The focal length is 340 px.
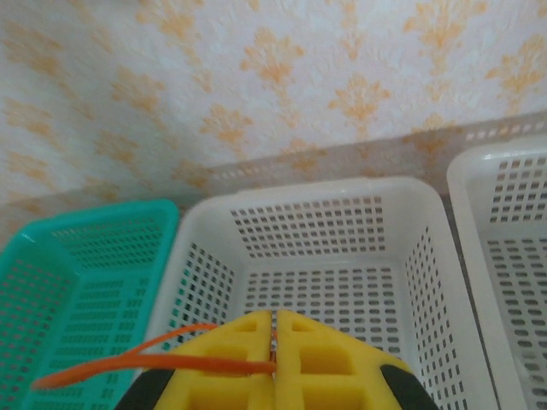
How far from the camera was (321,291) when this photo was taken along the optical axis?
1.242 ft

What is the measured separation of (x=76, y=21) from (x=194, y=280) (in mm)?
263

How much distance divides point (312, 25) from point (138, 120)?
0.21 metres

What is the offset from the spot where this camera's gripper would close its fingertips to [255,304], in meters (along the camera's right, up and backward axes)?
(-0.026, -0.085, -0.298)

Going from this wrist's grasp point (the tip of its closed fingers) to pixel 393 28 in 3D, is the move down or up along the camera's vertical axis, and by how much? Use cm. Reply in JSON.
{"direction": "up", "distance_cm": 17.8}

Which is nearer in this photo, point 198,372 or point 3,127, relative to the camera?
point 198,372

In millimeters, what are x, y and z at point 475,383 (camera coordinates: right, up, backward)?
(126, -116, -210)

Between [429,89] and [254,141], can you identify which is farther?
[254,141]

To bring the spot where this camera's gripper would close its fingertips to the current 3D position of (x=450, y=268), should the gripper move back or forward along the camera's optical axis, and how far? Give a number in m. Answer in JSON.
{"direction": "forward", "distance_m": 0.163}

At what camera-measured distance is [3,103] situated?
357 mm

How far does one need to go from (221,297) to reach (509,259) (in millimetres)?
310

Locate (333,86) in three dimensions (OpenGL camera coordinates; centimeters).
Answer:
(5.4, 11.0, -31.7)

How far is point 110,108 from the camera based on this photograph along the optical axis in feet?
1.16

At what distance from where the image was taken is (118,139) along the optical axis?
388 millimetres

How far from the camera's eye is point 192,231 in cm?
36.4

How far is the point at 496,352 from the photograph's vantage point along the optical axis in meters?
0.22

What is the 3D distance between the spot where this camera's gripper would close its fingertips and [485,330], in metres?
0.20

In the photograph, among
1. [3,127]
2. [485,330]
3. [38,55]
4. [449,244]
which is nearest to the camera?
[485,330]

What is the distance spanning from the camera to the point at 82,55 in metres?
0.31

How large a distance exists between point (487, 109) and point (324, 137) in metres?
0.16

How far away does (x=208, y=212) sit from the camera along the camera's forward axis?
37.1 cm

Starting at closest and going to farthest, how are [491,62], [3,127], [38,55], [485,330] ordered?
[485,330] < [491,62] < [38,55] < [3,127]

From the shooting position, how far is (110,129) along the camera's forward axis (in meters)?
0.38

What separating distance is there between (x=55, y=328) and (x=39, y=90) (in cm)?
31.4

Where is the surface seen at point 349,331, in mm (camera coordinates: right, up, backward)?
(75, -134, -344)

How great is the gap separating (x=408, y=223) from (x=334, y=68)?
0.536 feet

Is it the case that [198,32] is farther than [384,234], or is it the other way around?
[384,234]
